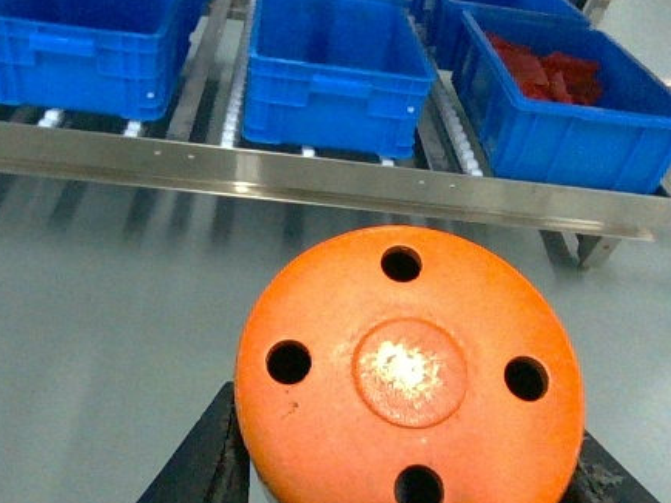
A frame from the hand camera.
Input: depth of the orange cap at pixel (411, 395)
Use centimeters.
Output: Roughly 7.2 centimeters
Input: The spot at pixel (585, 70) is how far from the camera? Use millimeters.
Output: Roughly 1393 millimeters
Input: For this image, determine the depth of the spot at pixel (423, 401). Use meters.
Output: Roughly 0.072 meters
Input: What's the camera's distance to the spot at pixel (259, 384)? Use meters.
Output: Roughly 0.076 meters
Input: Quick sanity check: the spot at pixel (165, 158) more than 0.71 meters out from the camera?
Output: Yep
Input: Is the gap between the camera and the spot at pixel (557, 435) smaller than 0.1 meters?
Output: Yep
